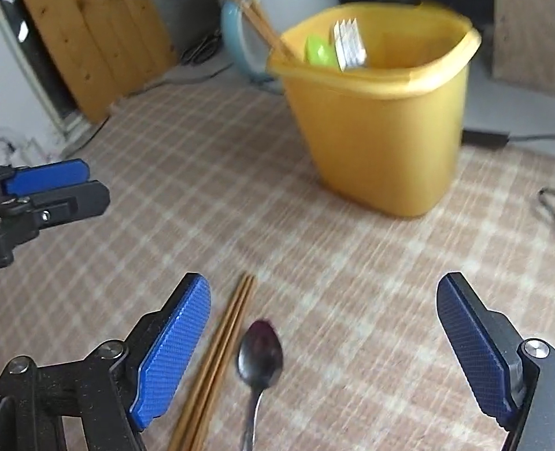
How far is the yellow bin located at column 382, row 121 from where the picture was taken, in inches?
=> 8.0 inches.
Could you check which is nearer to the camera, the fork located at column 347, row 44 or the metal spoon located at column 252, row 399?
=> The metal spoon.
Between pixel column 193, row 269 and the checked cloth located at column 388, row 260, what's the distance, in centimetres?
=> 17.1 centimetres.
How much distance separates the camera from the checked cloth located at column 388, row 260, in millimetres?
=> 264 millimetres.
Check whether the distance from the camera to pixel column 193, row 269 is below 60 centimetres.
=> Yep.
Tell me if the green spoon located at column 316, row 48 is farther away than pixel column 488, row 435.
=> Yep.
